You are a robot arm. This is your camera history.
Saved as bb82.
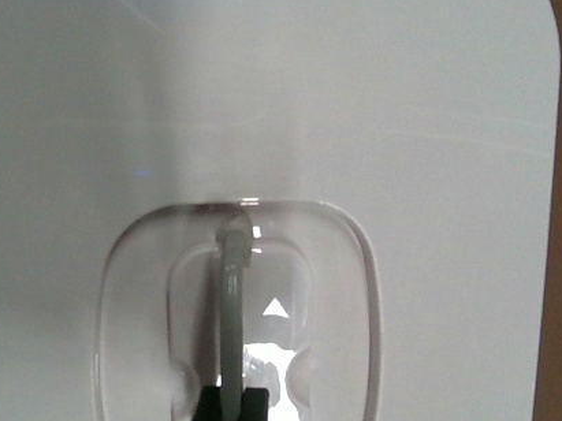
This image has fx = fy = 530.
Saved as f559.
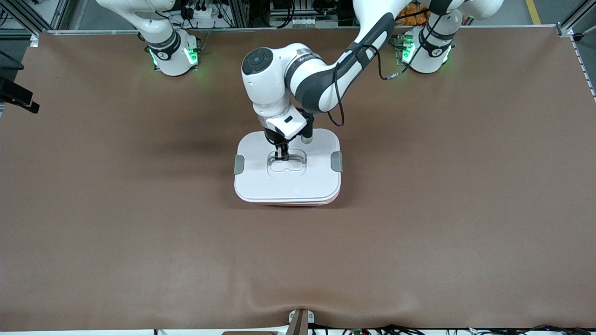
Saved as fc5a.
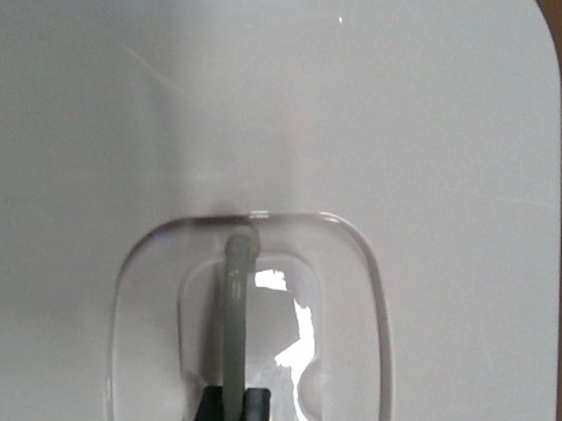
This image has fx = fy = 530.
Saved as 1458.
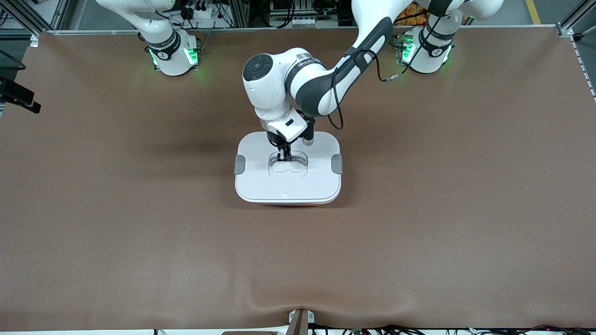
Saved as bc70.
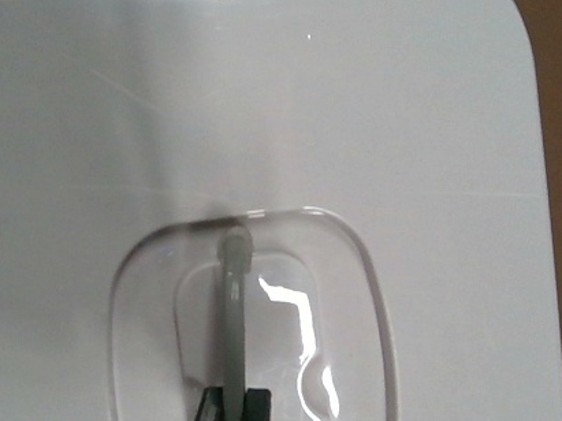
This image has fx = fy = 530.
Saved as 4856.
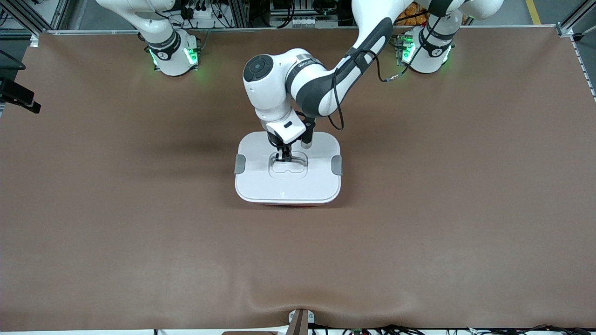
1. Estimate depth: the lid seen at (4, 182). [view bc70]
18.0 cm
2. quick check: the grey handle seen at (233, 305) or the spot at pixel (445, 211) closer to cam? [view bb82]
the grey handle seen at (233, 305)
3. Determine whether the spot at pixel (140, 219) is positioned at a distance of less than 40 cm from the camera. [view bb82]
yes
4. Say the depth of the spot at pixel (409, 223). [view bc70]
20.6 cm
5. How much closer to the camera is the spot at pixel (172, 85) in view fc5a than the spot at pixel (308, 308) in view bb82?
3.2 cm
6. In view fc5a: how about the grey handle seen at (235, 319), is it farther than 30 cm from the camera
no
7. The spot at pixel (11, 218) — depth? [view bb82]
19.7 cm
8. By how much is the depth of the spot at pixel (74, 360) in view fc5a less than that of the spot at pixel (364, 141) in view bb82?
3.7 cm
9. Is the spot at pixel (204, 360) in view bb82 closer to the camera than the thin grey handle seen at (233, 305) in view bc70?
no
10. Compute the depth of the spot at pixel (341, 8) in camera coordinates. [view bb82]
20.9 cm
